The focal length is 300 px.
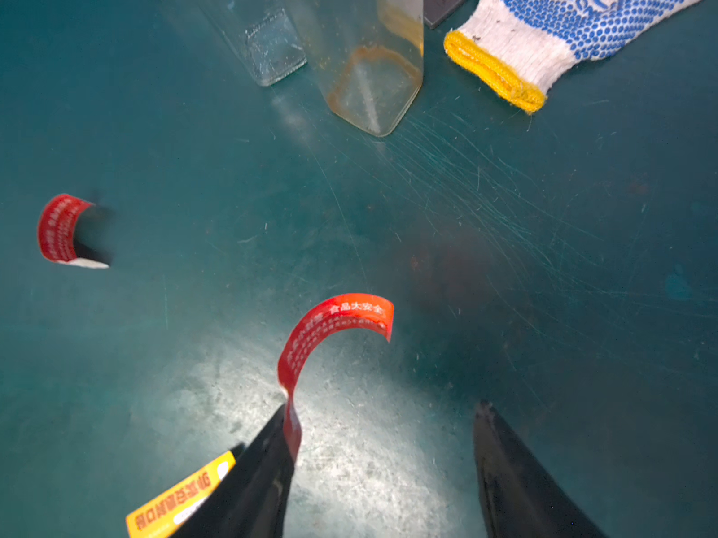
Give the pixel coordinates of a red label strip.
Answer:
(320, 335)

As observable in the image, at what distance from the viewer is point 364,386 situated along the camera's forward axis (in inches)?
7.15

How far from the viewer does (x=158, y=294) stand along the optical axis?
216mm

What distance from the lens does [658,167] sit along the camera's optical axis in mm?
166

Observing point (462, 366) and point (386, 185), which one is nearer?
point (462, 366)

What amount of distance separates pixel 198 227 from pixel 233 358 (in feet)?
0.288

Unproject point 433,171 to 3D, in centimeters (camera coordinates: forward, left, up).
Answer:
(19.1, -4.9, 6.0)

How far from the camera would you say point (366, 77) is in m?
0.159

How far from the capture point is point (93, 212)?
0.236 m

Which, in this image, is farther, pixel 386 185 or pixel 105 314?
pixel 105 314

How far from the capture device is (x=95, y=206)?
0.775 feet

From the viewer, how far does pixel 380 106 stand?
7.09 inches

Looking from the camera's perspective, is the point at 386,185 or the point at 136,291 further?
the point at 136,291

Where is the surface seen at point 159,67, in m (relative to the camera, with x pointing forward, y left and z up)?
(0.244, 0.160, 0.152)

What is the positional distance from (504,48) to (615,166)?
0.098 metres

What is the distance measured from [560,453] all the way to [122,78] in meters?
0.391

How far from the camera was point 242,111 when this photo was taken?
0.736 ft

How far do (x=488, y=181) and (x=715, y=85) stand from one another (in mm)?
148
